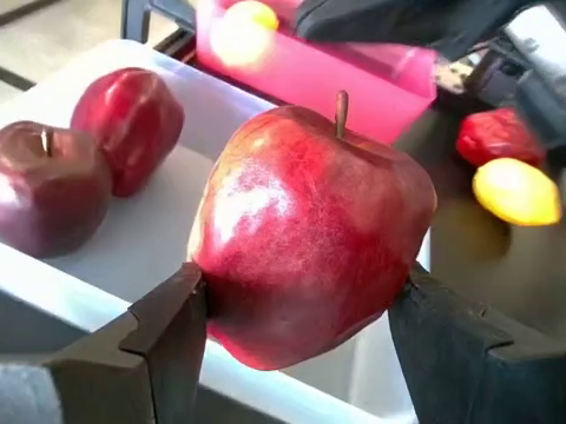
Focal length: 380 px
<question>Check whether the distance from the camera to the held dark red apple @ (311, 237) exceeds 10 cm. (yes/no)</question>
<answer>No</answer>
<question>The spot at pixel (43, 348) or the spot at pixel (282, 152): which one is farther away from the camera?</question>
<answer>The spot at pixel (43, 348)</answer>
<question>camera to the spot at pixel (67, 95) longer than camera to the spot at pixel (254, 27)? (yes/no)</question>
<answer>No</answer>
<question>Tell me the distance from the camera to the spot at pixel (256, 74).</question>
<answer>~39.7 cm</answer>
